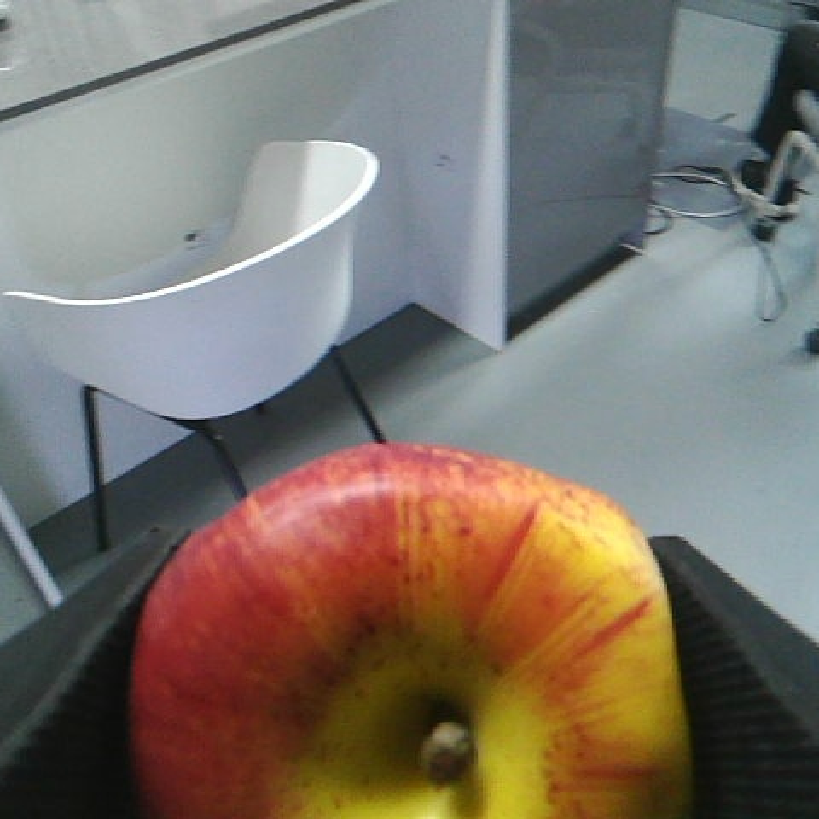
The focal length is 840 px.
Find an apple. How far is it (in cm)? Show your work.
Position in the image: (405, 598)
Edges: (139, 631), (671, 631)
Size in pixels = 671 - 139 = 532 px
Actual size ≈ 6.0 cm
Depth = focal length * actual size / size in pixels = 840 * 6.0 / 532 = 9.5 cm
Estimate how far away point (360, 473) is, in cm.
9.9
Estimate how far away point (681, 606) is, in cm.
9.8
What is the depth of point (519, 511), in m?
0.096
